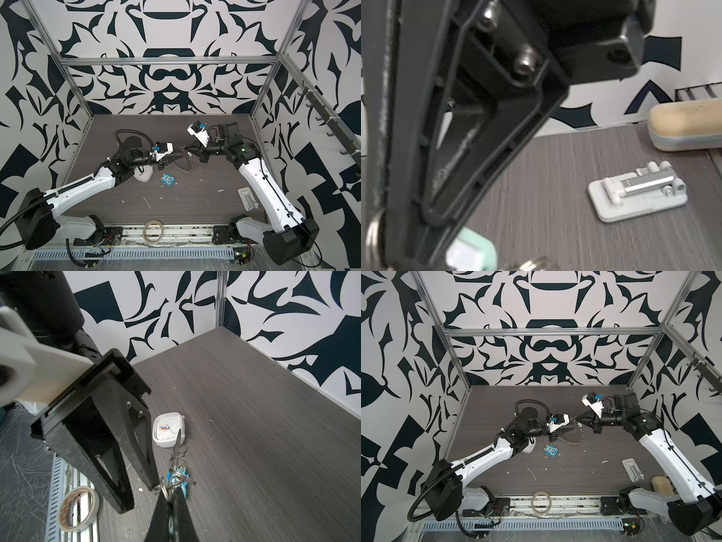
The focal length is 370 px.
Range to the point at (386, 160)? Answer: 9.4 centimetres
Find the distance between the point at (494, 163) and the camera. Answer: 11.7 centimetres
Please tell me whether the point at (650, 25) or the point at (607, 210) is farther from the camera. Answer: the point at (607, 210)
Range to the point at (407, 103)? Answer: 9.1 centimetres
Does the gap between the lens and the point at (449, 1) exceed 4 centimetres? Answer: yes
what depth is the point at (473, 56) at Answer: 10.8 centimetres
